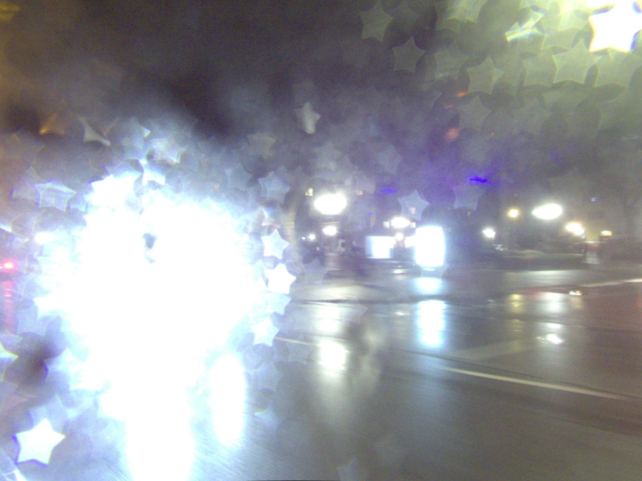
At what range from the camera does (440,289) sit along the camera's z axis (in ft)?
48.8

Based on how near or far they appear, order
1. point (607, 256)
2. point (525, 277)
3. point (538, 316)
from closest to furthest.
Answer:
1. point (538, 316)
2. point (525, 277)
3. point (607, 256)

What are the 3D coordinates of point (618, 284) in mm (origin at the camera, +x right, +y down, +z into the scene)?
(12355, 1781, 17554)

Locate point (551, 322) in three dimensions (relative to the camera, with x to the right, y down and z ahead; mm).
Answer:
(4616, 1610, 8380)

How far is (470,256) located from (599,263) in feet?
31.0

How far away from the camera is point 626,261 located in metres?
27.8

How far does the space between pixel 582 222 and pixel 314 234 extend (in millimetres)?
45308

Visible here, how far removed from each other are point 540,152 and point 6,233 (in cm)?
9256

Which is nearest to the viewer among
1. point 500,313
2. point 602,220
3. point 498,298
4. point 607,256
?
point 500,313

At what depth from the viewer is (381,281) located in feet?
59.9

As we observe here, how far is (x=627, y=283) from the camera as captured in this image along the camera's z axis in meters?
17.9

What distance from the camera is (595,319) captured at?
8711 millimetres

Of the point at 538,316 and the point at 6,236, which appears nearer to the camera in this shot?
the point at 538,316

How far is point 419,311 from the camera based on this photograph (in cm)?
1053

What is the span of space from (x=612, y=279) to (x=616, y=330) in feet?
44.2

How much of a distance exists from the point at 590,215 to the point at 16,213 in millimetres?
97748

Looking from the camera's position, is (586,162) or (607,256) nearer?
(607,256)

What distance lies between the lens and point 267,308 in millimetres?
14332

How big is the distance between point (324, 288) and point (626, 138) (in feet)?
135

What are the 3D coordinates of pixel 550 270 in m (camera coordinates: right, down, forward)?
(12.77, 1.62, 23.27)

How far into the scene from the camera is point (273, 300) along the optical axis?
13439 mm

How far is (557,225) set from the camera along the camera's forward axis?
35.5m

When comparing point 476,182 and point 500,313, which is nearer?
point 500,313
